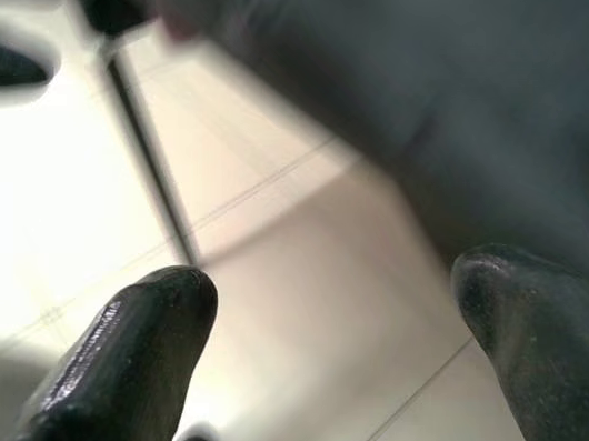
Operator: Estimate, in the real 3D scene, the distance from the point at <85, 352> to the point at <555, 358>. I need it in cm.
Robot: Best guess: 6.9 centimetres.
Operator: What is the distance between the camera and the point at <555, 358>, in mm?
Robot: 67 millimetres or so.
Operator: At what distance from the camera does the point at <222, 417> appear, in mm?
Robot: 768 millimetres, roughly.
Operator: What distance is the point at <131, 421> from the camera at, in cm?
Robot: I'd estimate 6.2 centimetres.
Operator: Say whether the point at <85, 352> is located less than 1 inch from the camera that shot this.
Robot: No.
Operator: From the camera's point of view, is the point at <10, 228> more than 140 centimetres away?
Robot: No.
